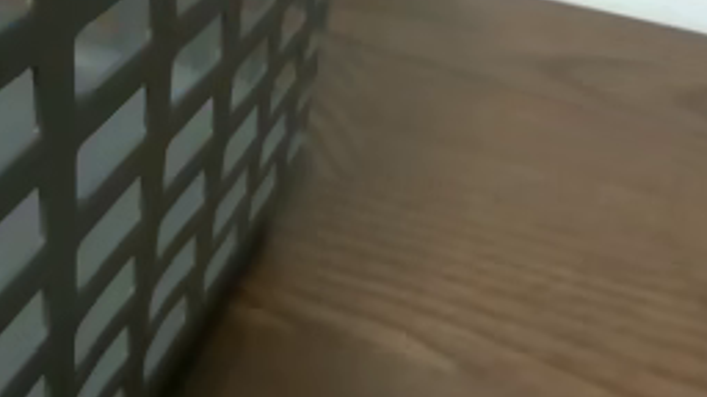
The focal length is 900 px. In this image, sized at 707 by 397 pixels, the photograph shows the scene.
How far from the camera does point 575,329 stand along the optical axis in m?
0.348

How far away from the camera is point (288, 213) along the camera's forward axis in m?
0.395

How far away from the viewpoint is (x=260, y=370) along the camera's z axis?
0.325 meters

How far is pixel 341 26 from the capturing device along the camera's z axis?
54.2 cm

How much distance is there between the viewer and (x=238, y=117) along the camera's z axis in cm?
24.6

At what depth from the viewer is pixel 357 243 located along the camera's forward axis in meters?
0.382

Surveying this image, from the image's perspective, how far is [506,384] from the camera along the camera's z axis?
0.324 metres

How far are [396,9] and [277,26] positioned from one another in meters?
0.329

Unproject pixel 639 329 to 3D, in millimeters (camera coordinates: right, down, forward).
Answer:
(114, 53, 350)

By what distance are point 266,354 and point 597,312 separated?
13.1cm

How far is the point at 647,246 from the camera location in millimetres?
391

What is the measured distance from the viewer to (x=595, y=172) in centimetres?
43.5

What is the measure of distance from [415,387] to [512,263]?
0.082 meters

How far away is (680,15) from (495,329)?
336 mm

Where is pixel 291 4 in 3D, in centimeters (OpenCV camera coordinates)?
(-1.7, -5.4, 25.4)

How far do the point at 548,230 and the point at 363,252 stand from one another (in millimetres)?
85

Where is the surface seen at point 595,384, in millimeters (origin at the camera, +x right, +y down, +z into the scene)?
(90, 69, 326)
